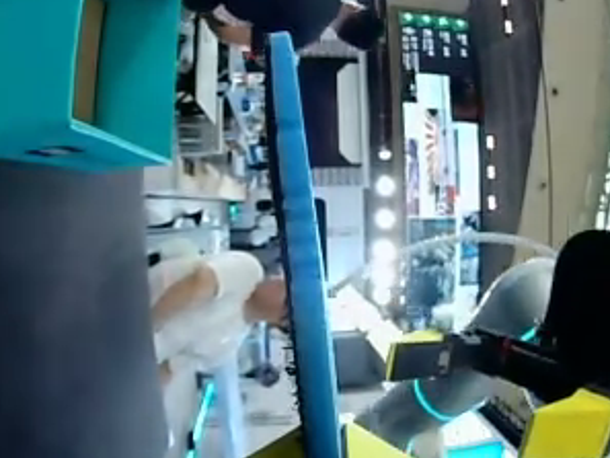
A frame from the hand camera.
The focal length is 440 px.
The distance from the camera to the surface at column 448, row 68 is 7.14 m.
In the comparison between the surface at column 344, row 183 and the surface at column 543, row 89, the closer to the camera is the surface at column 543, row 89.
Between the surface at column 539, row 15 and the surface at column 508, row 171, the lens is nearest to the surface at column 539, row 15.
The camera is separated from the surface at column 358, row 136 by 7.62 m.
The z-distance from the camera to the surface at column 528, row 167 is 6.36 m.
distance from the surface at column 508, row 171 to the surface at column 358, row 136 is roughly 2.72 m
